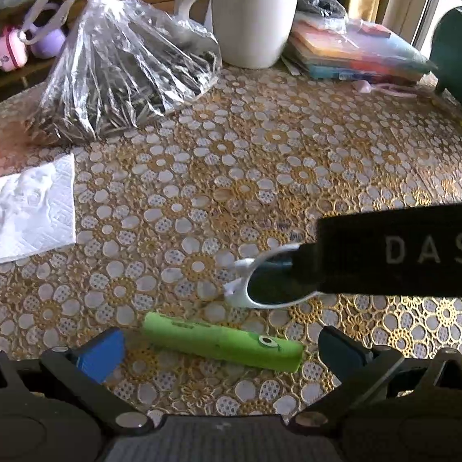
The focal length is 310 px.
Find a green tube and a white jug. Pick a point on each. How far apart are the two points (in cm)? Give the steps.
Green tube: at (201, 339), depth ≈ 14.5 cm
White jug: at (251, 15), depth ≈ 23.4 cm
Gap in the image plane ≈ 28.1 cm
Depth gap = 23.4 - 14.5 = 8.9 cm
Total distance = √(gap in the image plane² + depth gap²) = √(28.1² + 8.9²) = 29.5 cm
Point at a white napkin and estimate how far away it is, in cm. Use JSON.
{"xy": [21, 215], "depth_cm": 19.1}
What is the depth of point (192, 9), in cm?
25.1
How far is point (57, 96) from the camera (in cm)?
20.3
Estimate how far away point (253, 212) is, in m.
0.20
